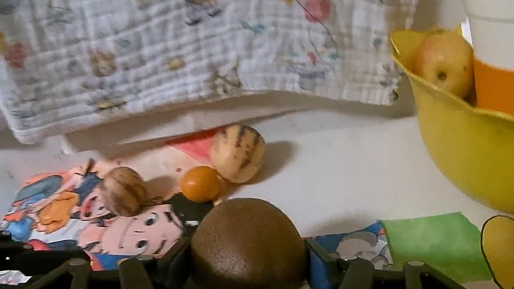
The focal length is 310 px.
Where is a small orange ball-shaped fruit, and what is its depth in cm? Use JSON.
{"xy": [201, 184], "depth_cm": 27.3}
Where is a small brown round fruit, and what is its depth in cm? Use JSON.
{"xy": [122, 186], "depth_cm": 28.0}
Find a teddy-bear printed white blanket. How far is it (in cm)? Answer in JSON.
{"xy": [65, 9], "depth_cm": 24.0}
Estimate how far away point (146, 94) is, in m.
0.296
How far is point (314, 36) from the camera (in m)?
0.244
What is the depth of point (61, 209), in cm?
33.9
